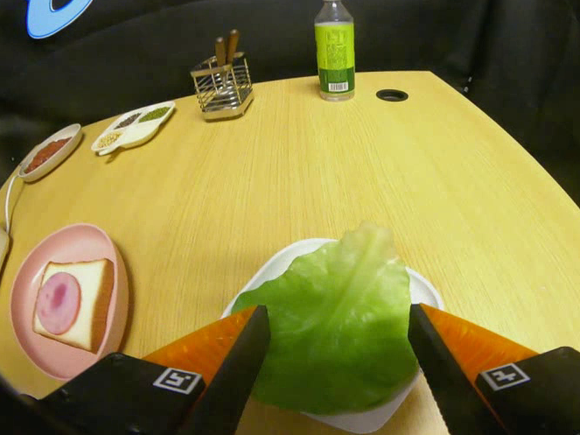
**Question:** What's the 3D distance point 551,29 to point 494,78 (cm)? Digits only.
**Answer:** 27.8

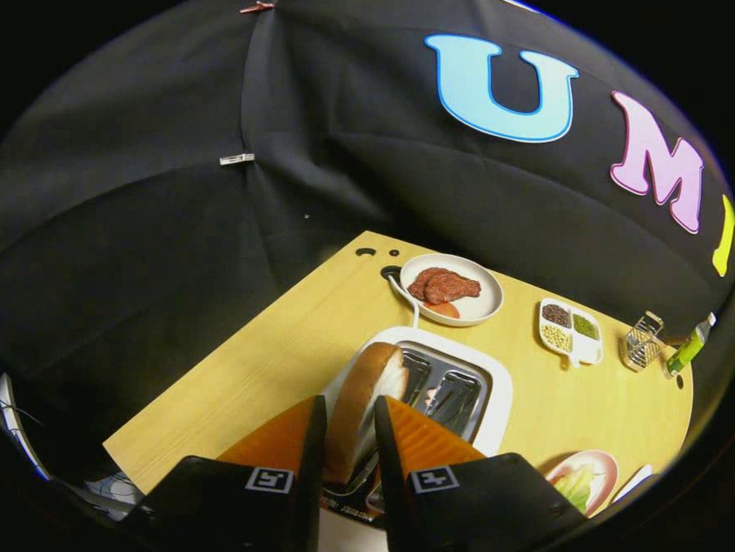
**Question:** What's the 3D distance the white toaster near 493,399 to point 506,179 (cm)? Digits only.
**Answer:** 54.2

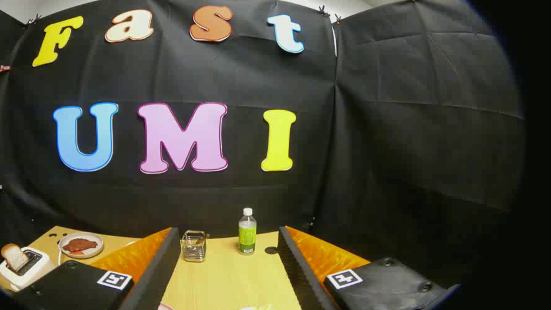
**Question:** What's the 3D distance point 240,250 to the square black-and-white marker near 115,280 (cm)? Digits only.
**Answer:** 72.0

